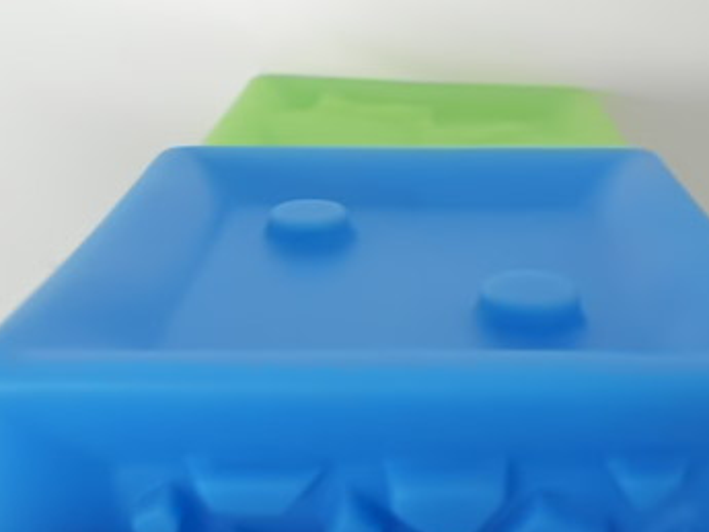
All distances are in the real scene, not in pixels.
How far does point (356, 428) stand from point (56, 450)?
0.063 feet

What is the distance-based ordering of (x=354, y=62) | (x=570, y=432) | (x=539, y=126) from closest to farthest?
(x=570, y=432), (x=539, y=126), (x=354, y=62)

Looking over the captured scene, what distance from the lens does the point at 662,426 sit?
0.067m

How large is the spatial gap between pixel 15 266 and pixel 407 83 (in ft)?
0.235

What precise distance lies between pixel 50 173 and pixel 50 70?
1.7cm

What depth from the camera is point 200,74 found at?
162 millimetres

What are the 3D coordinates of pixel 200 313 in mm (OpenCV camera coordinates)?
(-11, 3, 78)

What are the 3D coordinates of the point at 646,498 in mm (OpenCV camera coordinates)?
(19, 15, 69)

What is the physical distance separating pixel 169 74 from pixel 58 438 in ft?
0.335

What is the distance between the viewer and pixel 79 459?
0.070 m

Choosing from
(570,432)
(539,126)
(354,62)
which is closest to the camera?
(570,432)

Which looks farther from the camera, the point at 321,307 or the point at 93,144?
the point at 93,144

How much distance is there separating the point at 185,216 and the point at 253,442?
3.2 cm

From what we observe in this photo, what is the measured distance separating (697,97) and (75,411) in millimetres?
119

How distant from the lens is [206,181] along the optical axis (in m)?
0.103

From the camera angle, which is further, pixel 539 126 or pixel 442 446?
pixel 539 126

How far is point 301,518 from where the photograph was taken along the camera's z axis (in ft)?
0.232

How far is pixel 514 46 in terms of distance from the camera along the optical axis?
156 millimetres

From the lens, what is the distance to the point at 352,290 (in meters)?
0.082

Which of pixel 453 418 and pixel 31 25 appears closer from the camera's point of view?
pixel 453 418

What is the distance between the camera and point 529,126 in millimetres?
139

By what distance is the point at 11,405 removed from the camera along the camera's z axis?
0.068 metres

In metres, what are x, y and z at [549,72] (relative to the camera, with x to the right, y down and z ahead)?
(0.030, -0.030, 0.157)
